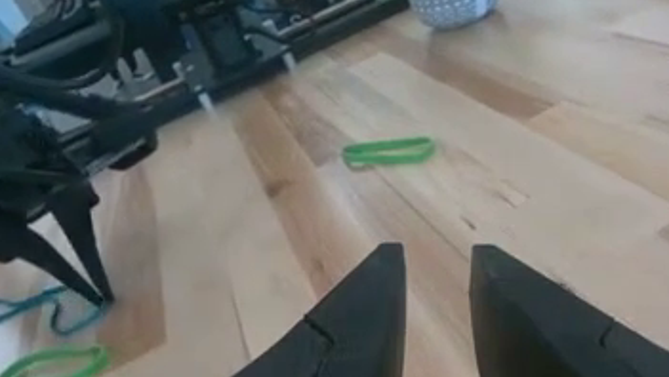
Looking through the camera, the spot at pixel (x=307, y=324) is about 0.074 meters away.
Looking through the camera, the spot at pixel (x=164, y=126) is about 0.716 meters away.
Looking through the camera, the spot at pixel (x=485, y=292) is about 0.092 meters away.
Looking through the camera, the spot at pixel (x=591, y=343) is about 0.068 meters away.
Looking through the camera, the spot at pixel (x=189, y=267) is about 0.429 meters away.
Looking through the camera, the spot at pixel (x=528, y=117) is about 0.420 meters away.
